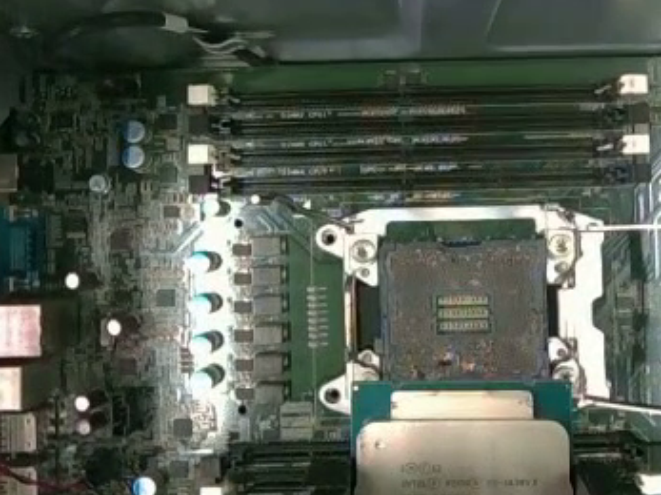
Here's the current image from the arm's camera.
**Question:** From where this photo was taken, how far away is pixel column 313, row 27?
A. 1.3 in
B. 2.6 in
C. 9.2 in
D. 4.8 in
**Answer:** C

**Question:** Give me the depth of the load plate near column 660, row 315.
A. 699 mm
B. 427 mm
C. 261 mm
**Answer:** C

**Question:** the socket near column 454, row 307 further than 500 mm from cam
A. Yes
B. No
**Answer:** B

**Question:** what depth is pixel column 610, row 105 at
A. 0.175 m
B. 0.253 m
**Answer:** B

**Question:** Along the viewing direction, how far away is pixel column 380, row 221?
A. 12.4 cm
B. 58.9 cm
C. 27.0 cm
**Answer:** C

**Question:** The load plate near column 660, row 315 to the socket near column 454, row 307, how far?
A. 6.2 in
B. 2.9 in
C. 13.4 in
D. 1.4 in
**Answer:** B

